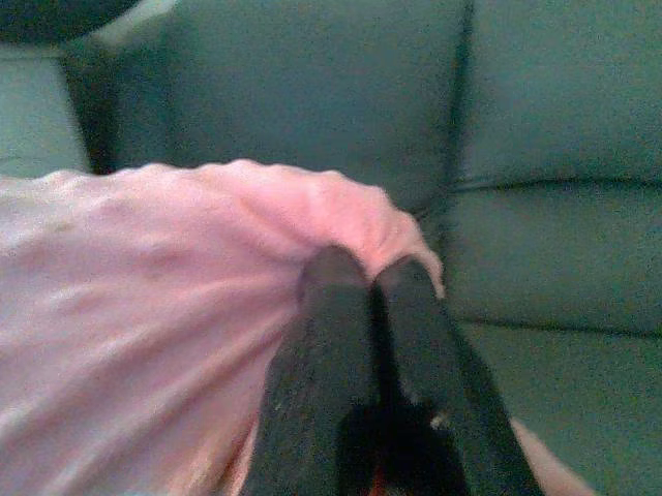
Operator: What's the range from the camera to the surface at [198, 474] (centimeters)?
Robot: About 7.6cm from the camera.
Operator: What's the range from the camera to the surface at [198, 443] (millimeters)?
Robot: Roughly 79mm from the viewpoint.
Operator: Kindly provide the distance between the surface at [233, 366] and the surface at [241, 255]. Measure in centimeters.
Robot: Roughly 2.9cm.
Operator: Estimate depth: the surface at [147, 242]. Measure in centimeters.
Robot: Somewhere near 10.4cm.
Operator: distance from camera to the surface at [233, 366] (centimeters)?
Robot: I'd estimate 9.1cm.
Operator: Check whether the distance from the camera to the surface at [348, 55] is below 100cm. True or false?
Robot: True.
